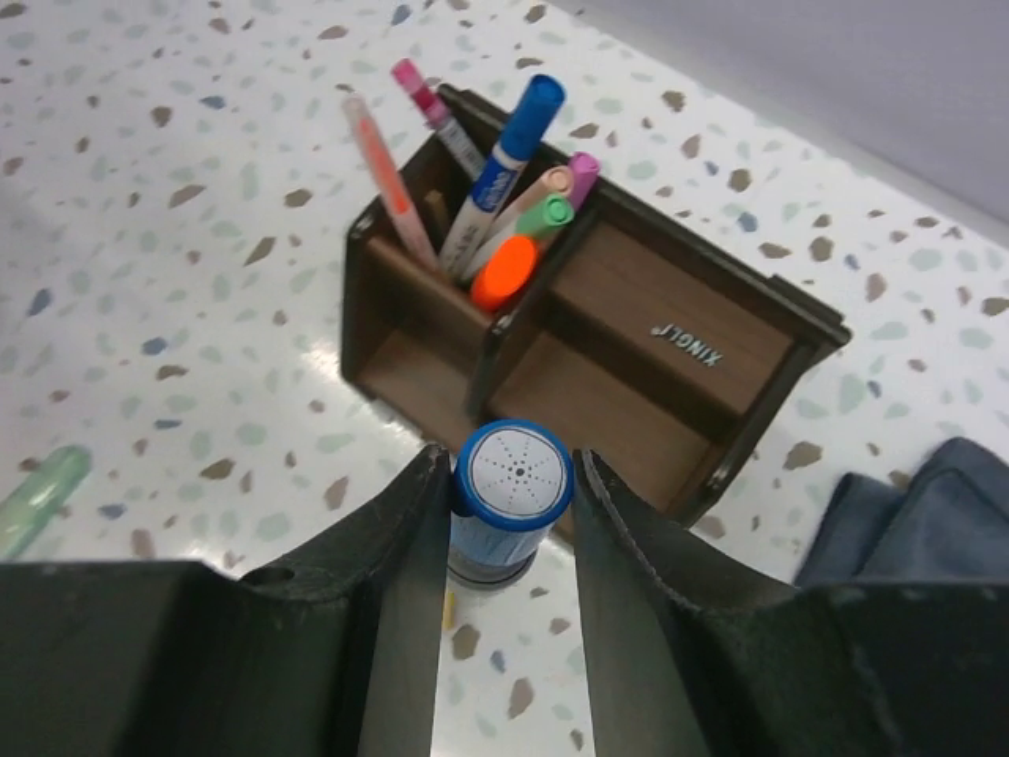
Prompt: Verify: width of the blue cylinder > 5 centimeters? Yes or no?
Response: no

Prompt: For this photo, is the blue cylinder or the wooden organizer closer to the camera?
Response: Looking at the blue cylinder and the wooden organizer, what sits nearer the lens is the blue cylinder.

